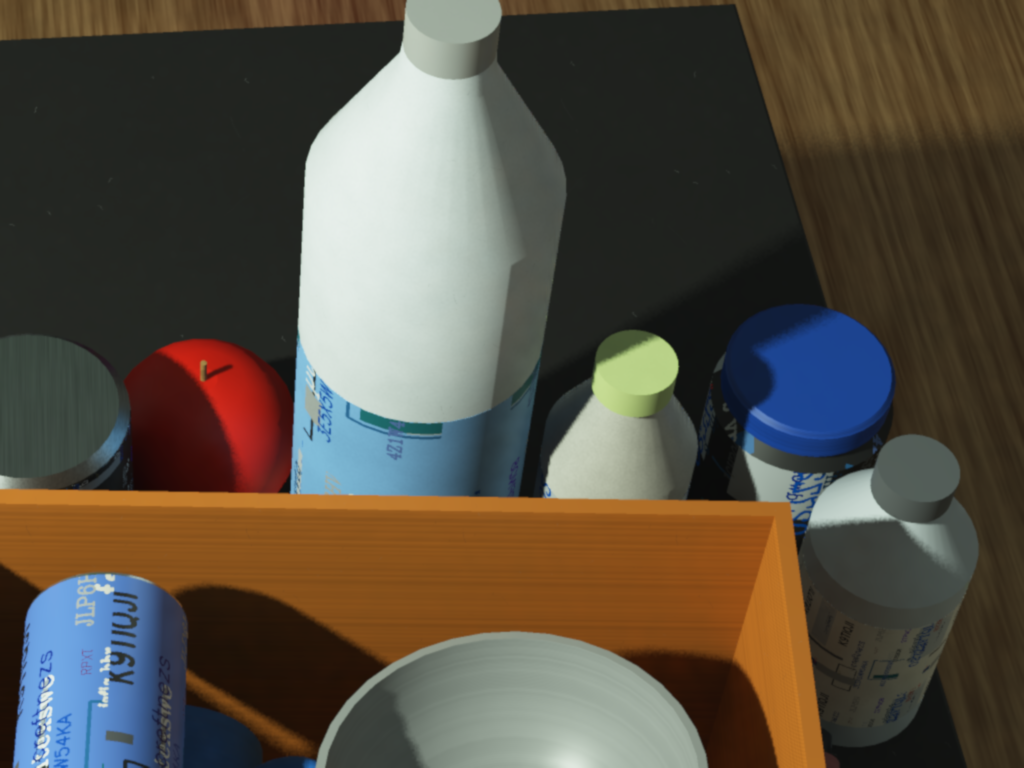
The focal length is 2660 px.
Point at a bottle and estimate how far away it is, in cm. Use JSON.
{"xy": [426, 272], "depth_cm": 86.6}
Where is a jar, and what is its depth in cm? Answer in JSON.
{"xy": [793, 410], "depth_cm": 100.3}
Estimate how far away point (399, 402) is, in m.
0.919
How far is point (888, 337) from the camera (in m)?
2.035
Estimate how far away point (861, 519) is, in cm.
96.4
